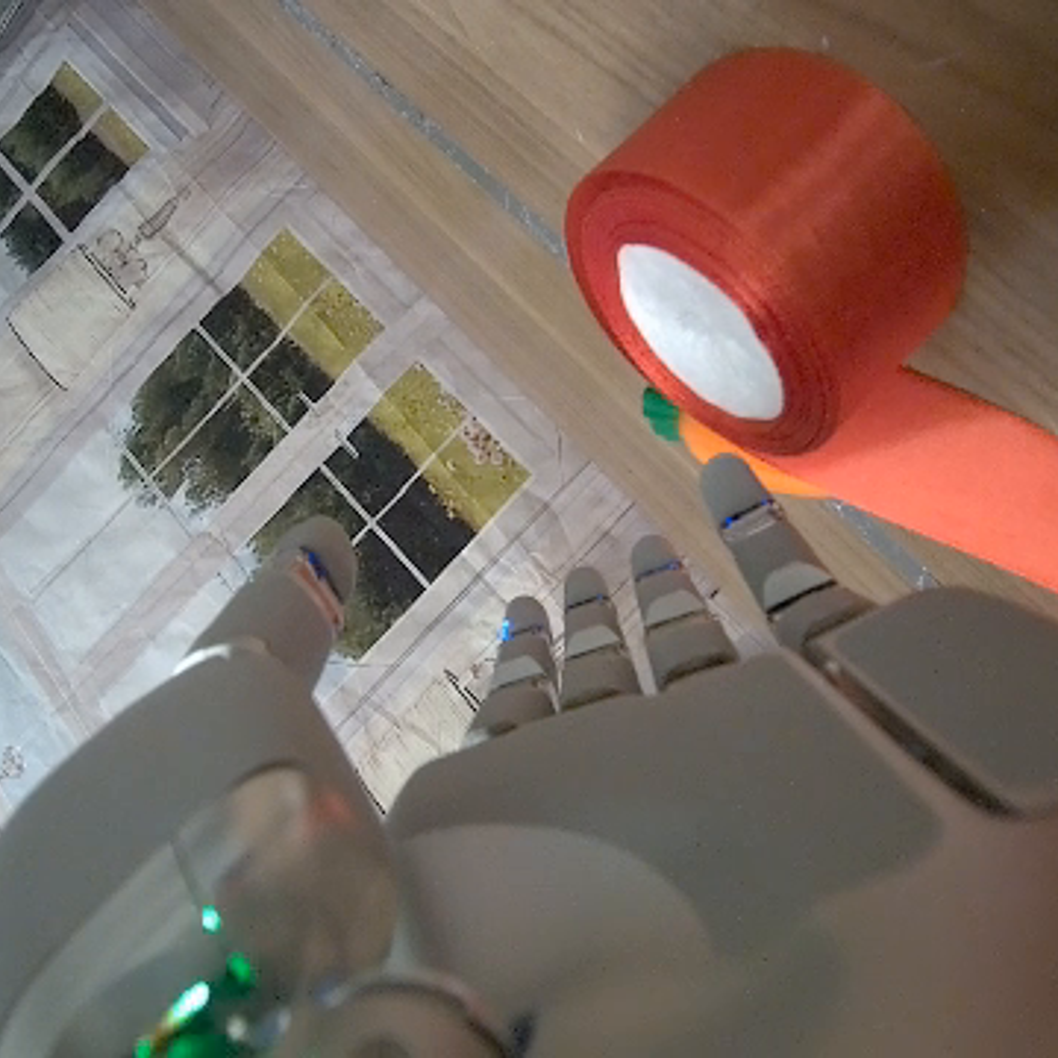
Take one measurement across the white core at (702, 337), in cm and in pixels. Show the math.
Real span ≈ 5.9 cm
Edges: (617, 252), (779, 414)
Apparent span = √((779 - 617)² + (414 - 252)²) = 229 px
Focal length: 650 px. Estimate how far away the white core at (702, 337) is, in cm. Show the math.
Depth = focal length × real span / apparent span = 650 × 5.9 / 229 = 16.7 cm
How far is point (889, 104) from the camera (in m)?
0.14
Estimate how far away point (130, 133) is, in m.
0.71
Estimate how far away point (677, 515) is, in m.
0.47
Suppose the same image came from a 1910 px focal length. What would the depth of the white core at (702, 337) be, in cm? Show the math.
Depth = focal length × real span / apparent span = 1910 × 5.9 / 229 = 49.2 cm
